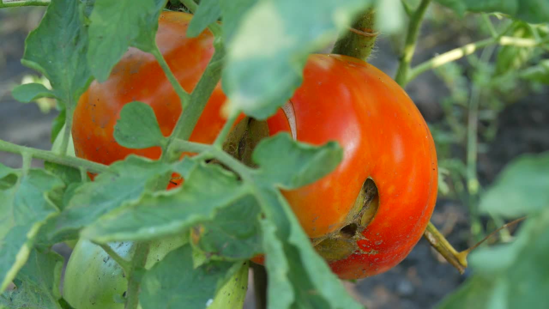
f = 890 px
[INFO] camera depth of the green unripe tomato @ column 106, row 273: 32.9 centimeters
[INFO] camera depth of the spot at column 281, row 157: 22.6 centimeters
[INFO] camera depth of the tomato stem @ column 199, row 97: 27.4 centimeters
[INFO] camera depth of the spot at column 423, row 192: 31.8 centimeters
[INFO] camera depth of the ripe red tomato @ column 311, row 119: 30.0 centimeters
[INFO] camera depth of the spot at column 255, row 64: 17.7 centimeters
